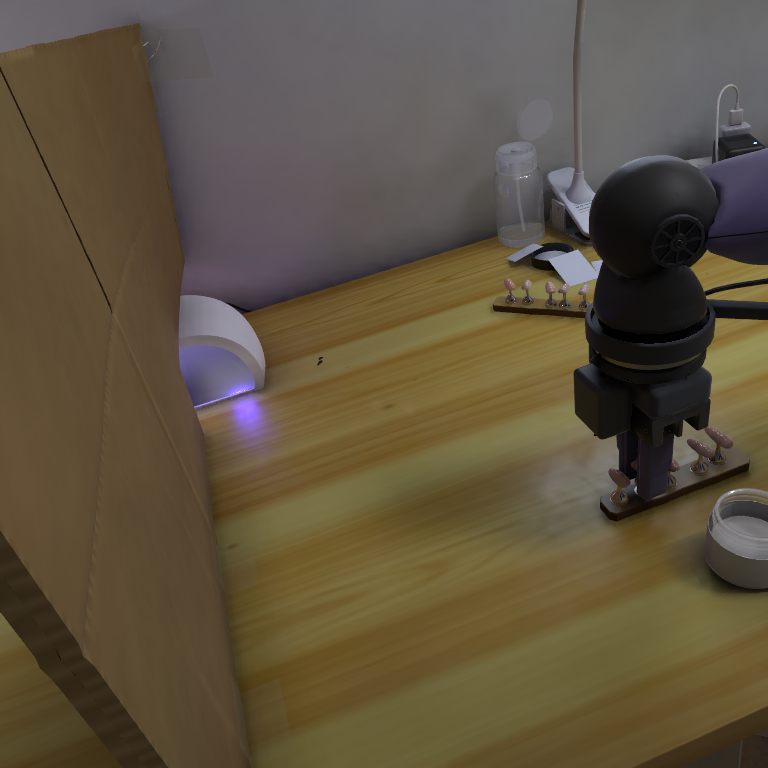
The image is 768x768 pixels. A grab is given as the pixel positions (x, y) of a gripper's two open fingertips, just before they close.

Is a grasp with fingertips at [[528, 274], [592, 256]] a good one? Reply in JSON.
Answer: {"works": true}

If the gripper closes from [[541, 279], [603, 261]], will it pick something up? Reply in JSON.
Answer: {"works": true}

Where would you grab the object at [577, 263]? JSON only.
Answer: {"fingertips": [[539, 274], [589, 258]]}

